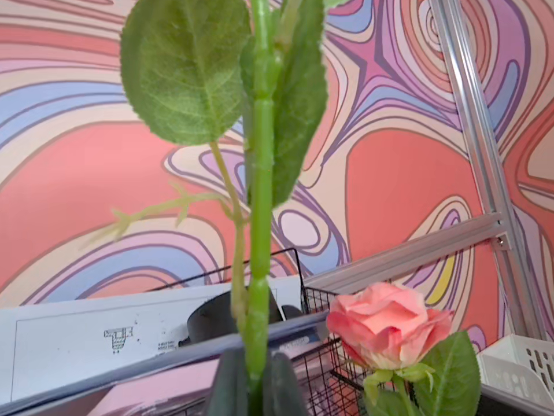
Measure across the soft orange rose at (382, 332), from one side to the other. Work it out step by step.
Real span ≈ 6.0 cm
Edges: (362, 364), (410, 289)
Span in pixels = √((410 − 362)² + (364 − 289)²) = 89 px
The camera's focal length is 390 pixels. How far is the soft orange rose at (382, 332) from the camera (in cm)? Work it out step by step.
Distance = focal length × real span / span in pixels = 390 × 6.0 / 89 = 26.3 cm
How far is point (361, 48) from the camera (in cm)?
63.6
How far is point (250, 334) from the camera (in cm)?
8.6
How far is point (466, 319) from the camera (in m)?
0.618
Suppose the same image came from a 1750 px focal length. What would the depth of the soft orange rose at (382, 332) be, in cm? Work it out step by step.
Distance = focal length × real span / span in pixels = 1750 × 6.0 / 89 = 118.0 cm
